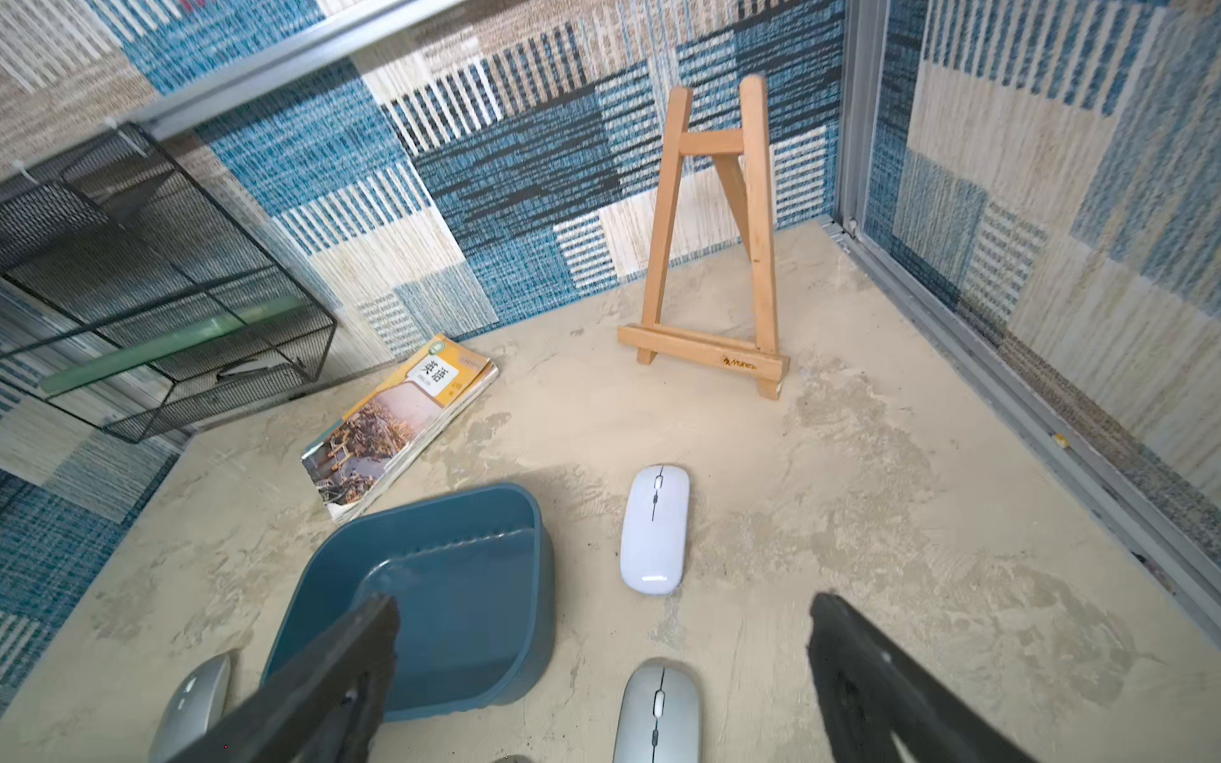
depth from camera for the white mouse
369 millimeters.
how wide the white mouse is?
56 millimeters.
